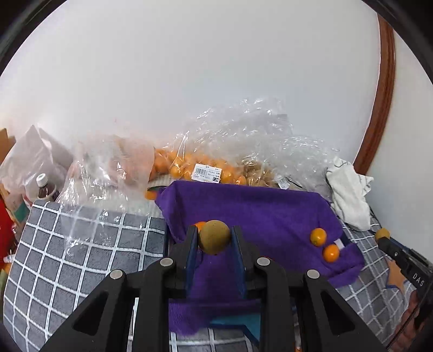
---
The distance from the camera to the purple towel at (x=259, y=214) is 30.1 cm.
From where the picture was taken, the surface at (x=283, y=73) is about 32.6 cm away.
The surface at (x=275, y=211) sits 31.3 cm from the camera.
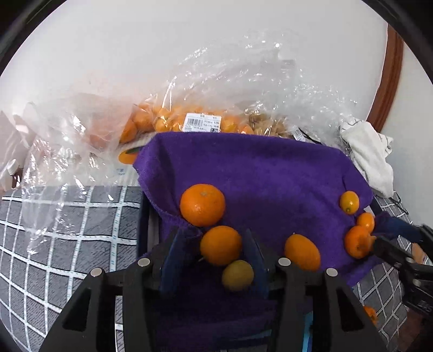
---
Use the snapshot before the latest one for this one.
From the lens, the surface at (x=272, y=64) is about 31.0 cm away.
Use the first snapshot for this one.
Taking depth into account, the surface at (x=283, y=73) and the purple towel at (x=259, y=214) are 35.6 cm apart.
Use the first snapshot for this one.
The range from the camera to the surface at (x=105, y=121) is 34.0 cm.
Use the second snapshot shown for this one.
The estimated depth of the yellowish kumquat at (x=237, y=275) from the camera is 10.6 cm.
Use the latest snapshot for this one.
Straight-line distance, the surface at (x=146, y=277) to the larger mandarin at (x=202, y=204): 7.9 cm.
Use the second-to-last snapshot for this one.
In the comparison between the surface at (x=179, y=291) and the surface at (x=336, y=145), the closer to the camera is the surface at (x=179, y=291).
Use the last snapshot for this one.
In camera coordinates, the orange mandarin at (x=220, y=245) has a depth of 11.4 cm.
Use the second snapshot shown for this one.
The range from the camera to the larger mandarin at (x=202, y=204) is 13.6 cm.
